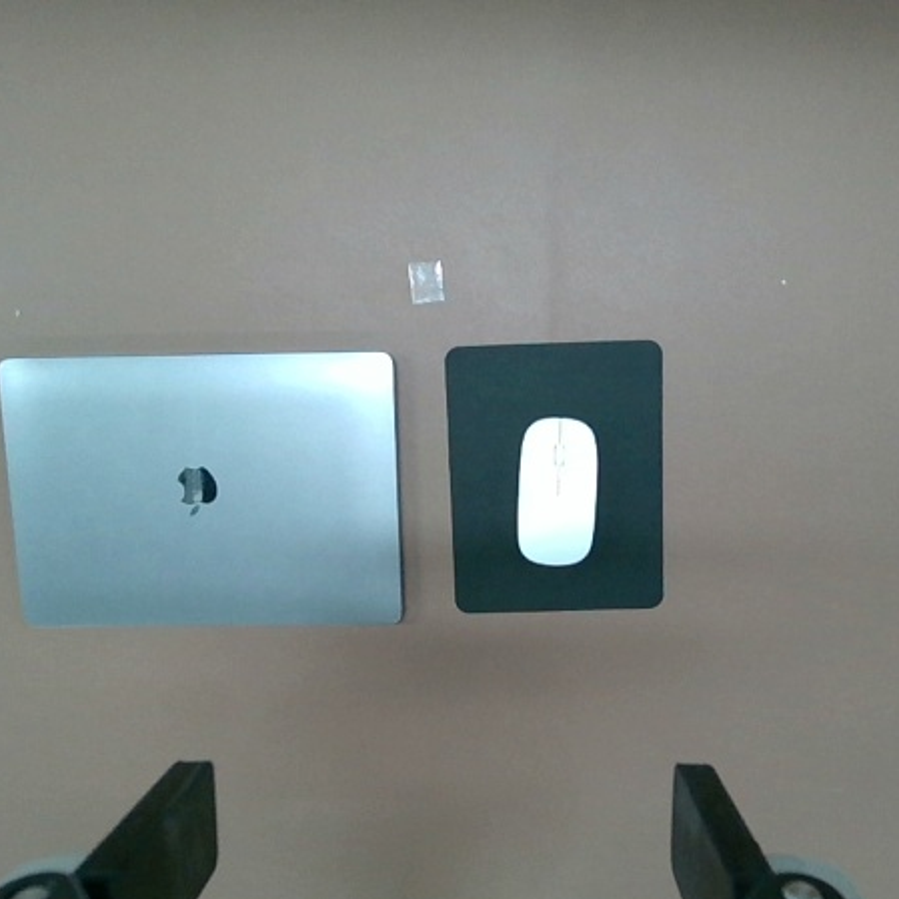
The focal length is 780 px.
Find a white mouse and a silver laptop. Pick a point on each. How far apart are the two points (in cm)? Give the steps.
White mouse: pixel (557, 449), depth ≈ 59.3 cm
Silver laptop: pixel (219, 489), depth ≈ 59.3 cm
Offset across the image ≈ 26.0 cm
Depth offset = 59.3 - 59.3 = 0.0 cm
Total distance = sqrt(offset across the image^2 + depth offset^2) = sqrt(26.0^2 + 0.0^2) = 26.0 cm
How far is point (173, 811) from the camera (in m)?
0.132
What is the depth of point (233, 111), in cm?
56.3
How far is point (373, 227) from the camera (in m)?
0.573
